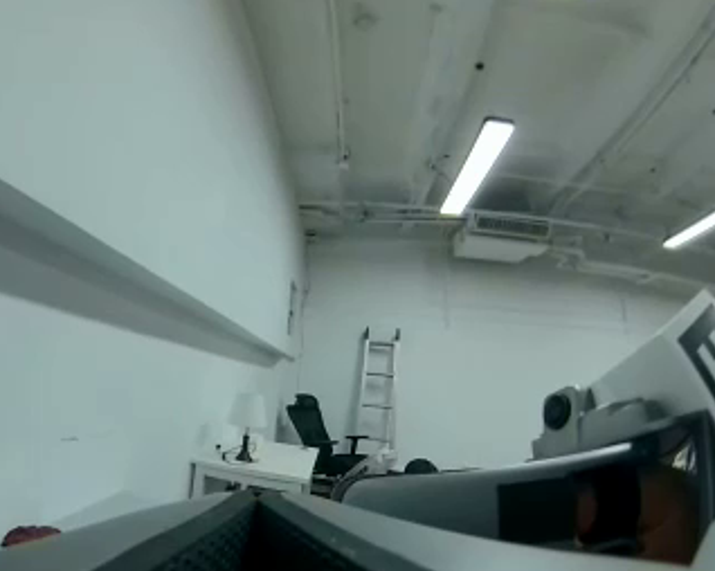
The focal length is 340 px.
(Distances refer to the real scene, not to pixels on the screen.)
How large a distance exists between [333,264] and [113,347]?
141.52 inches

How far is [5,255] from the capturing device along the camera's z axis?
1.400 feet

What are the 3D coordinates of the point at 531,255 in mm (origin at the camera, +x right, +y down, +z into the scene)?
(2137, -393, 4266)

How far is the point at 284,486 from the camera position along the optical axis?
1366 mm

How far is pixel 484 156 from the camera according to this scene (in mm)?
2442

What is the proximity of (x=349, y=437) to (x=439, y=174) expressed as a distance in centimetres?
270.9

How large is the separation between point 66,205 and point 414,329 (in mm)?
3983

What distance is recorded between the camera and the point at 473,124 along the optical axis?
2.752 metres

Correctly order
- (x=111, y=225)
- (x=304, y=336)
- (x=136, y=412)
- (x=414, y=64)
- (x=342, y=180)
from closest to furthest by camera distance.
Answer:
(x=111, y=225)
(x=136, y=412)
(x=414, y=64)
(x=342, y=180)
(x=304, y=336)

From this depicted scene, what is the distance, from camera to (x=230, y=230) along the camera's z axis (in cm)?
141.5

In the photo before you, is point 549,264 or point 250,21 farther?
point 549,264

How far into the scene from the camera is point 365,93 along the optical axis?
2402 millimetres

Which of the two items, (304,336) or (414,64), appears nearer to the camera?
(414,64)

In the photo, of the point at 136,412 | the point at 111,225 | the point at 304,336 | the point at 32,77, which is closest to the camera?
the point at 32,77

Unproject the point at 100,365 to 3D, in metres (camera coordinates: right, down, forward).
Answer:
(-0.689, 0.209, 0.724)

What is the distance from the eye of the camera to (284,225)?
9.066 ft

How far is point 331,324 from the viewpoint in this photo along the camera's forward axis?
408.6 centimetres

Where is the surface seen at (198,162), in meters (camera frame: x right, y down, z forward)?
(-0.510, -0.435, 1.047)

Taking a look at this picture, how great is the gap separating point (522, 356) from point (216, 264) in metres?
4.109

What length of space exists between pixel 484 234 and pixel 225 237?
3211 millimetres

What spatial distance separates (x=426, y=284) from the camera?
14.406 ft

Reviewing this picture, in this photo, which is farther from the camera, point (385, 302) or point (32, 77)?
point (385, 302)

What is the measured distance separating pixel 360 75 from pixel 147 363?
2.254m
